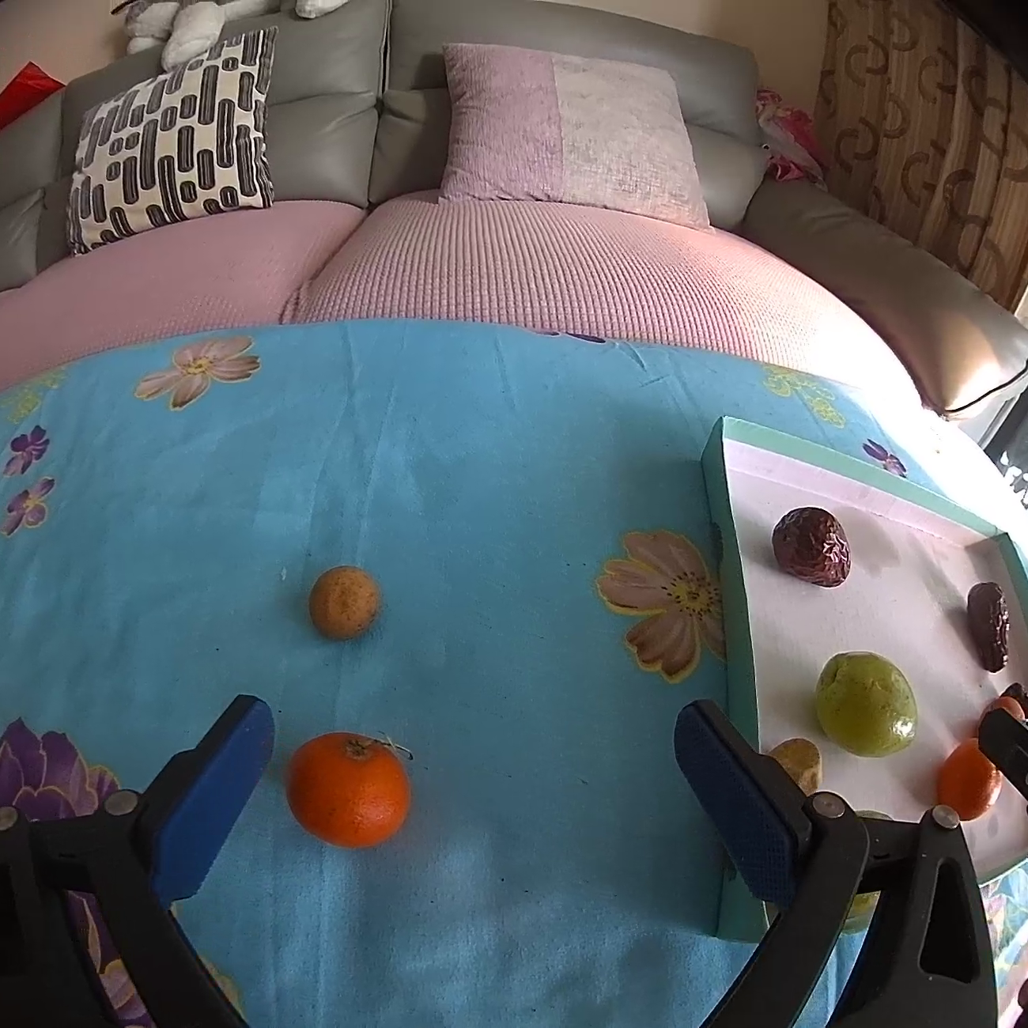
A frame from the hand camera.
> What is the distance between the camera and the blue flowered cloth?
Approximately 18.2 cm
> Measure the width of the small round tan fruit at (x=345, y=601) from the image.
Approximately 2.5 cm
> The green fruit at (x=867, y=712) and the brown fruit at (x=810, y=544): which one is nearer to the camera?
The green fruit
